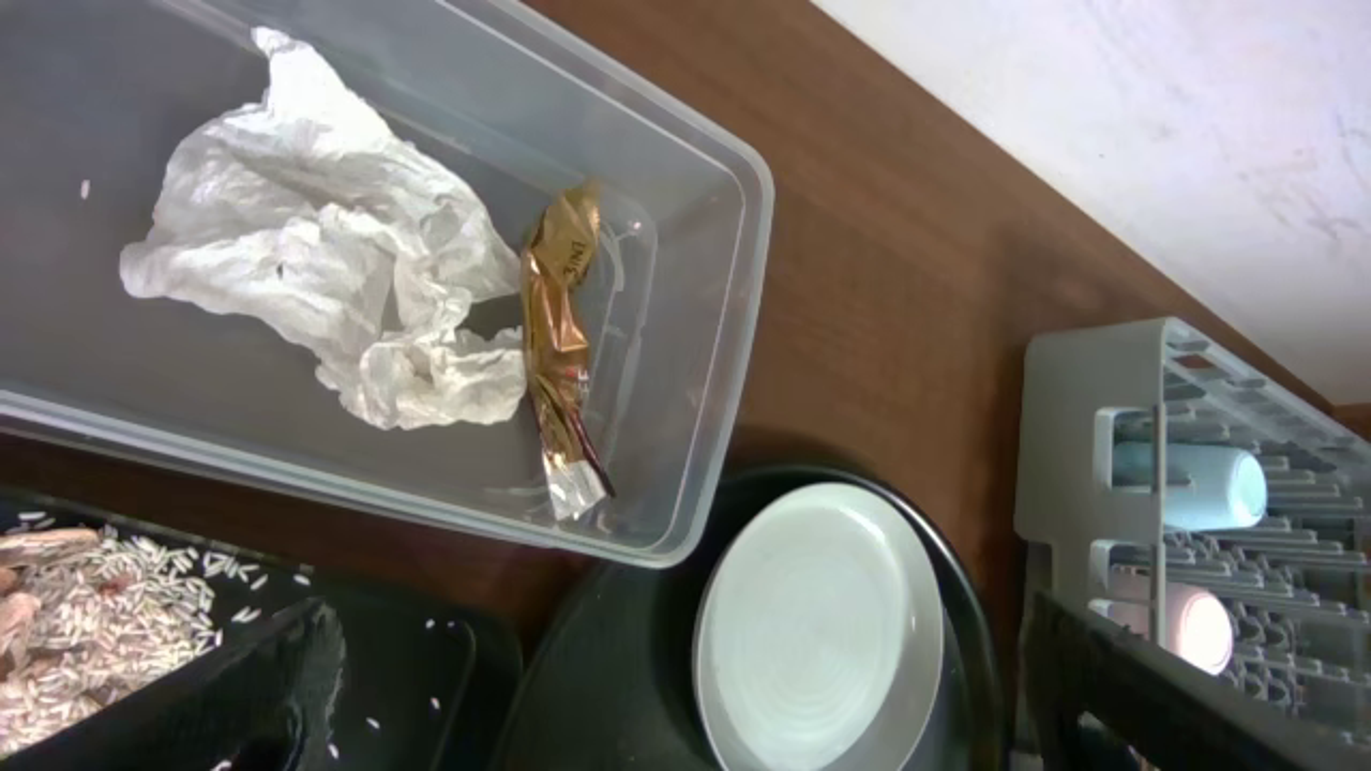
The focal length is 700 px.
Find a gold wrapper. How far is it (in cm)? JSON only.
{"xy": [560, 253], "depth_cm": 32.8}
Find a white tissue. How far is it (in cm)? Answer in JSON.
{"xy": [311, 215], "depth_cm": 26.4}
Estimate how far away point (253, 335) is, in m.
0.287
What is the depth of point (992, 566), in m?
0.521
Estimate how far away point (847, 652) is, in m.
0.431
